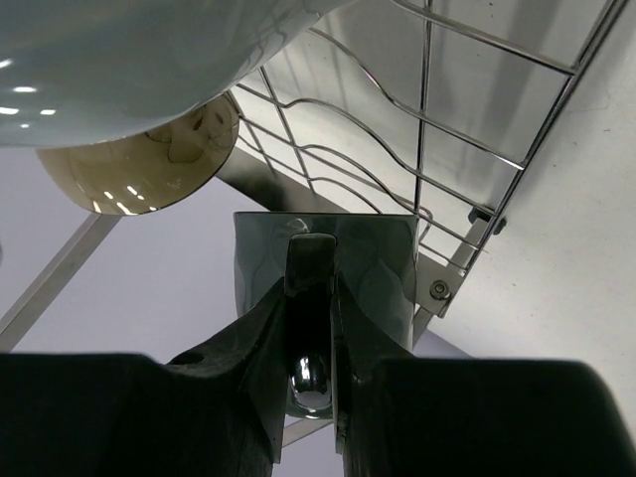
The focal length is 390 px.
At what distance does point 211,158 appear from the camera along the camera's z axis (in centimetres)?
21.1

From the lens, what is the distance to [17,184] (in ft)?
1.259

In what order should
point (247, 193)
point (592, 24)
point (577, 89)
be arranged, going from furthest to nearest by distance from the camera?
1. point (247, 193)
2. point (577, 89)
3. point (592, 24)

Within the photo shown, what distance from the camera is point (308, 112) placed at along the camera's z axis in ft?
0.976

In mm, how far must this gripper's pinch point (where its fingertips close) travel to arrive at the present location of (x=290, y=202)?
144

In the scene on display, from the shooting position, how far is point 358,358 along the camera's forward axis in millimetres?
73

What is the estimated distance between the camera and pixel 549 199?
0.679 ft

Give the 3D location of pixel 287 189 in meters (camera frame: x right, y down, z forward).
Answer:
(-0.028, -0.035, 0.288)

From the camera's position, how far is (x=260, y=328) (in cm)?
9.2

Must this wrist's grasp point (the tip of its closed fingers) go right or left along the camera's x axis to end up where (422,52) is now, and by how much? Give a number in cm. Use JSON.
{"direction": "right", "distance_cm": 4.9}

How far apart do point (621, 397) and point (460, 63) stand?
417mm

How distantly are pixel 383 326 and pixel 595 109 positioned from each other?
0.115m

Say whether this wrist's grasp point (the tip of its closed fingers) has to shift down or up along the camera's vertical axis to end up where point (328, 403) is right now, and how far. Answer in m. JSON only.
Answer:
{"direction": "down", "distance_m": 0.033}

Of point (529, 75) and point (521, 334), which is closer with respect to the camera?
point (529, 75)

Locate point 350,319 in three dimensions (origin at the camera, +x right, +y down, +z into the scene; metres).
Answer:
(0.006, 0.021, 0.099)

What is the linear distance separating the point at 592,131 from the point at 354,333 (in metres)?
0.134

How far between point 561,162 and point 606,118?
0.115 ft

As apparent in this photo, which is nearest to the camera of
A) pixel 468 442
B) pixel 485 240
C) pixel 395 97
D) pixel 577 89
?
pixel 468 442

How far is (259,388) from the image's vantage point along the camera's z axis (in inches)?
2.77

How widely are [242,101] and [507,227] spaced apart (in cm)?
25.4

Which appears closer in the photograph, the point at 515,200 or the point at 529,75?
the point at 529,75

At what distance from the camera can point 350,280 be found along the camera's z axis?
153 millimetres

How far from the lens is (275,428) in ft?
0.299

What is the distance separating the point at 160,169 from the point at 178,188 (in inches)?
0.51

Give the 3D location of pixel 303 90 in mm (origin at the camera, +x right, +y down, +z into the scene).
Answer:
(-16, -101, 272)

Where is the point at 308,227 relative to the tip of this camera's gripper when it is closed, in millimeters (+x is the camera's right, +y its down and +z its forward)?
(-2, -22, 6)

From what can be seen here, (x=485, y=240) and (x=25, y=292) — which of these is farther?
(x=25, y=292)
